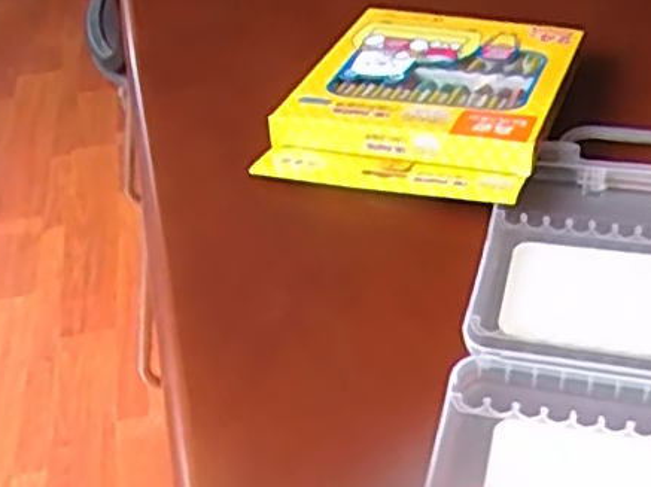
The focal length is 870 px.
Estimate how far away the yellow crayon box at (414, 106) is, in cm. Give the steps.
Edge pixels: (248, 170), (583, 31)
Actual size ≈ 23.6 cm
Apparent size = √((583 − 248)² + (170 − 31)²) = 363 px
Distance from the camera = focal length × actual size ÷ apparent size = 870 × 23.6 ÷ 363 = 56.6 cm
